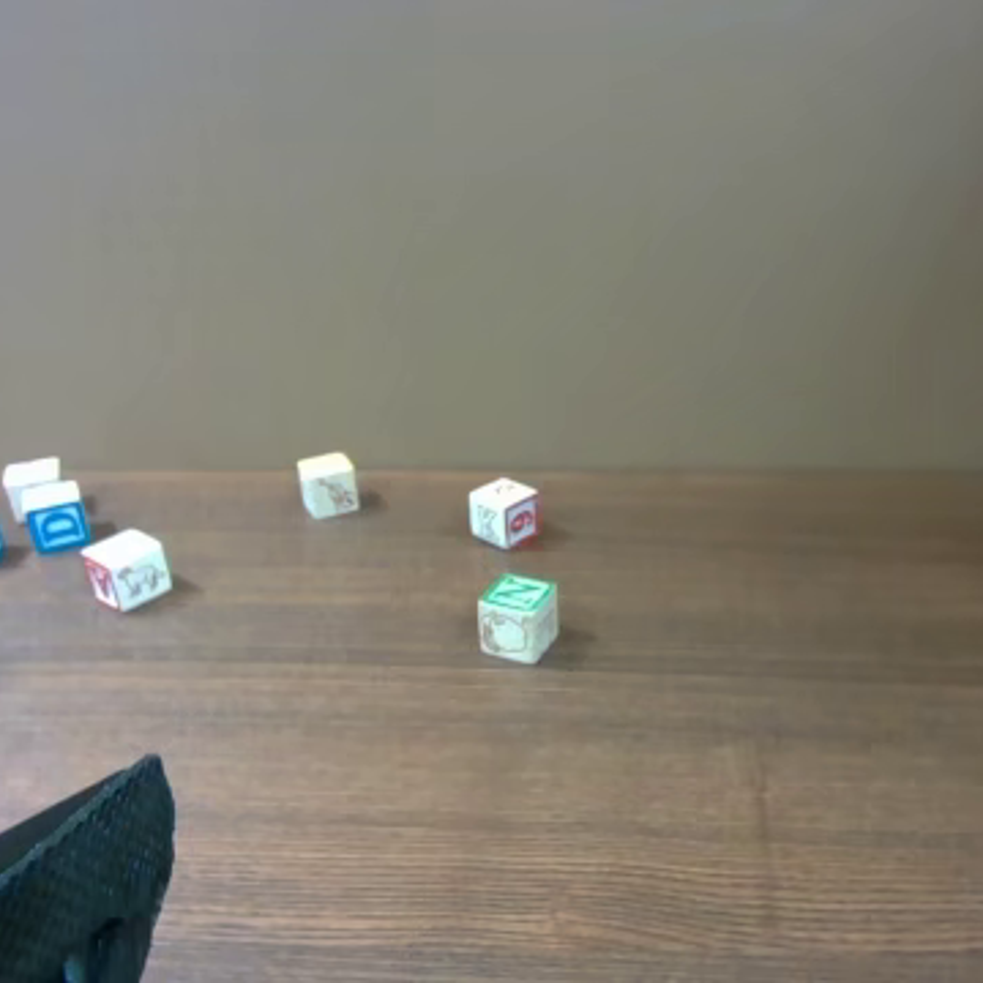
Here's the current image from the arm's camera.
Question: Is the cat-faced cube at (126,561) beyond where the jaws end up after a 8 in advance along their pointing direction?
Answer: yes

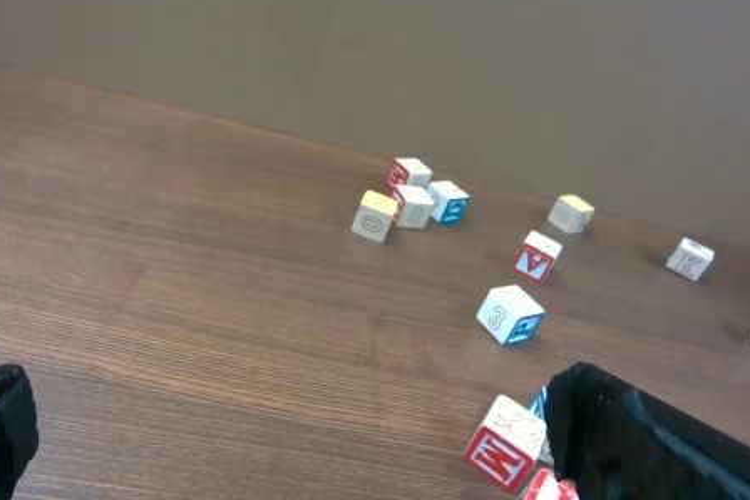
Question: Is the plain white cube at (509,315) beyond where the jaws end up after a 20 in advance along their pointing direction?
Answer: no

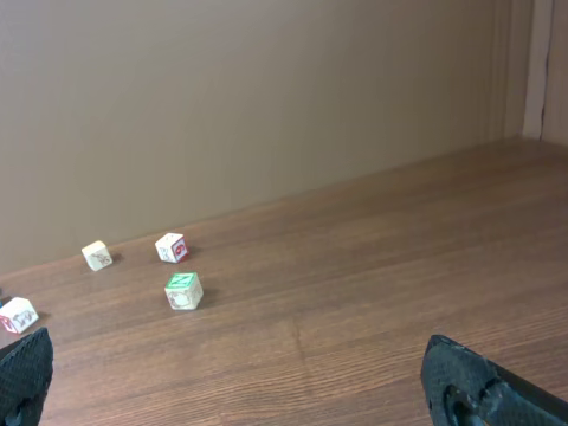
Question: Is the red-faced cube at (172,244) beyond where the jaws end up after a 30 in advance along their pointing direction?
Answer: no

